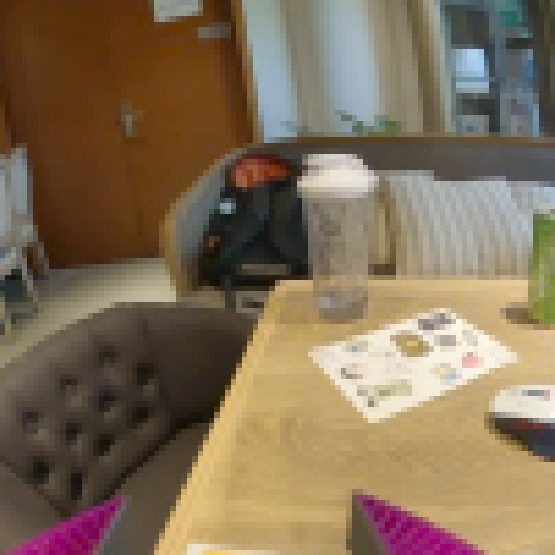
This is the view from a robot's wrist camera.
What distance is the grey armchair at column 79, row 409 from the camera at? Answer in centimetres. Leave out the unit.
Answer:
73.3
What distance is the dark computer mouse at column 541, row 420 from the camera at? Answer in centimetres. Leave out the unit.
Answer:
37.6
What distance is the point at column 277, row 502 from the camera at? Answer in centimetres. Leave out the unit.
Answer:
37.4
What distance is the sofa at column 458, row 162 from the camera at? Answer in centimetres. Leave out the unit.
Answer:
156.3
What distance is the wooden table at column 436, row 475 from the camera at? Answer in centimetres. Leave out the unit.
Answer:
38.0
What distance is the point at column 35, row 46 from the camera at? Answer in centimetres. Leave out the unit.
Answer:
287.7
